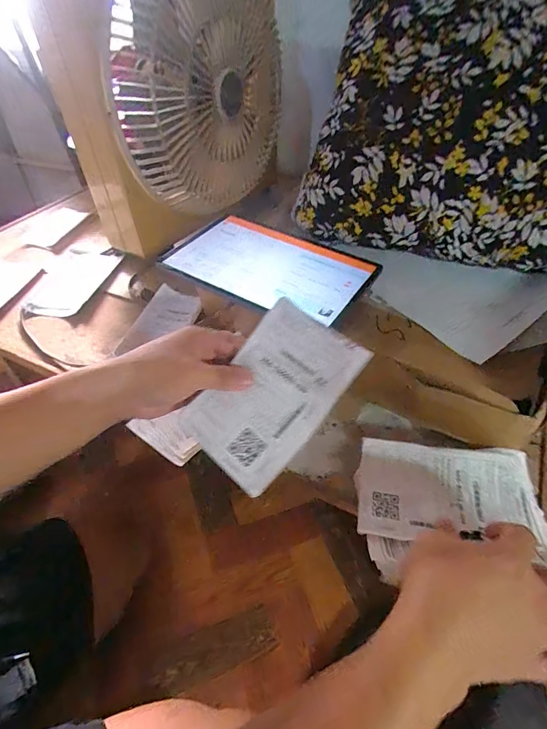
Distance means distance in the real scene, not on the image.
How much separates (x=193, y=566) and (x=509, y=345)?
0.626 metres

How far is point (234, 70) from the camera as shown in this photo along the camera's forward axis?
58.0 centimetres

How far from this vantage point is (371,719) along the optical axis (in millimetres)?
215

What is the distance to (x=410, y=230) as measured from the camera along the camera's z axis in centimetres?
52.0

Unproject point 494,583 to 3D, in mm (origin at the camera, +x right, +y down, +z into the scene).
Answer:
(144, 142, 249)

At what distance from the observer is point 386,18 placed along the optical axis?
0.491 metres

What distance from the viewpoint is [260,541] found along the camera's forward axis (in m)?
0.716

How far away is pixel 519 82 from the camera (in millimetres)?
419

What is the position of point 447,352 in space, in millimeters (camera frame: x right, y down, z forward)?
(197, -13, 435)

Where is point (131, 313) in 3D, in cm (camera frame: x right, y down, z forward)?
(-21.9, -7.8, 59.0)

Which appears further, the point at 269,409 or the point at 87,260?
the point at 87,260

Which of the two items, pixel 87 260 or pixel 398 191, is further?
pixel 87 260

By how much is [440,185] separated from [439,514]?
1.257ft

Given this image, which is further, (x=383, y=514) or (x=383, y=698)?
(x=383, y=514)

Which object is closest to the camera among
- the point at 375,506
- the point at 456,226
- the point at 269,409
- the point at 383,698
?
the point at 383,698

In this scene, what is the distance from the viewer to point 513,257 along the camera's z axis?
48.2 centimetres

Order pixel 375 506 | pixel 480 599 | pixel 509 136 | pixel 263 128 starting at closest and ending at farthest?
pixel 480 599 → pixel 375 506 → pixel 509 136 → pixel 263 128

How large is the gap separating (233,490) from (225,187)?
57.3 centimetres

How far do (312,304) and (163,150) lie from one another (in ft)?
1.074

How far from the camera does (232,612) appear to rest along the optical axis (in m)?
0.647

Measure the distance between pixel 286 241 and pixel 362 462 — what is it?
0.307 m

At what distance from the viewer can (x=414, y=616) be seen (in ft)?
0.786

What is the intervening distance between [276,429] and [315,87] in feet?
2.696
